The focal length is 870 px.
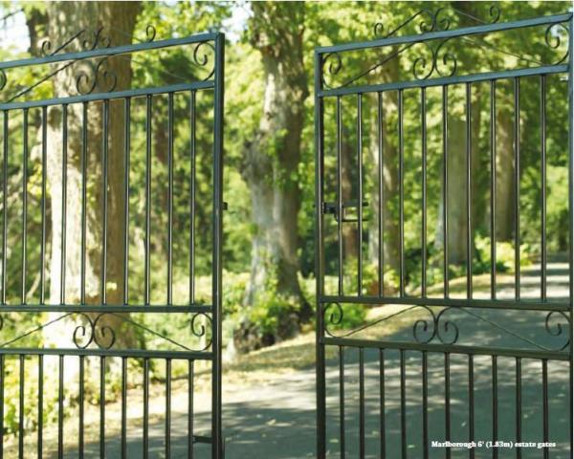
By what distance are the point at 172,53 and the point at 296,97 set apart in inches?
223

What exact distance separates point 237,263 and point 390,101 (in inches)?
553

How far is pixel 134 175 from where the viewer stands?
82.9 feet

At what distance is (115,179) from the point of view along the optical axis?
31.3ft

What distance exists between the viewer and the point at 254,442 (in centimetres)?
755

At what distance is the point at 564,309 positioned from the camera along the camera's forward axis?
190 inches

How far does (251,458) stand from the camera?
698 centimetres

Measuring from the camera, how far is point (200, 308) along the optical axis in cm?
544

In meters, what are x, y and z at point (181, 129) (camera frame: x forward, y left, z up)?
(26.23, 3.20, 3.03)

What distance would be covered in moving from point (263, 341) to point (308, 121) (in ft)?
30.0

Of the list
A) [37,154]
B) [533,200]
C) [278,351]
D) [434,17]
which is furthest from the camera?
[533,200]

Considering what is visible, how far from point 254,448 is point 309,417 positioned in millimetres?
1242

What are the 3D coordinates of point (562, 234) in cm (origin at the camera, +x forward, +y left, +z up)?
(4188, -1330, -25)

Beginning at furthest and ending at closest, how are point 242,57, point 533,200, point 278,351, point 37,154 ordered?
1. point 533,200
2. point 242,57
3. point 278,351
4. point 37,154

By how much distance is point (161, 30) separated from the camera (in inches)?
452

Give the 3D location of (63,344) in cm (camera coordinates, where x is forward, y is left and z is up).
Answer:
(922, 238, -123)

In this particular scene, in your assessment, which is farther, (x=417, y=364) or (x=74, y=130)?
(x=417, y=364)

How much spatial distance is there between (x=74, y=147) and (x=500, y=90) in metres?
14.3

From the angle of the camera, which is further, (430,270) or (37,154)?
(430,270)

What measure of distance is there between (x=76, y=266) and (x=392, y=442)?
3.96 m

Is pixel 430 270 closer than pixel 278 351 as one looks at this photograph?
No

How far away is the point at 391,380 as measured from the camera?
1026 centimetres

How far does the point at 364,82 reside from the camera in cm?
1942
